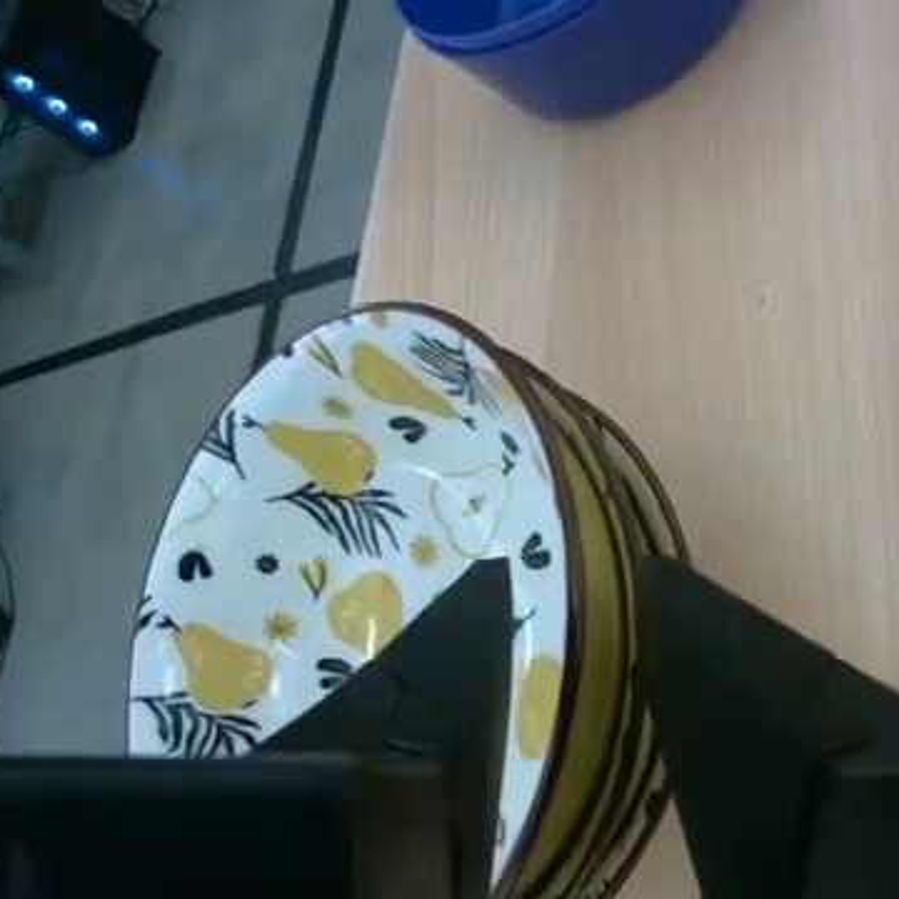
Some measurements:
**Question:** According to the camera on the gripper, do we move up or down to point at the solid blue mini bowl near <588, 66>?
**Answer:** Move up in the image.

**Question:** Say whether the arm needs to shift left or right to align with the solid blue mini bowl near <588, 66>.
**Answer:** Should be right.

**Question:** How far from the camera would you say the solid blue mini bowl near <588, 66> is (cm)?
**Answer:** 23.6 centimeters.

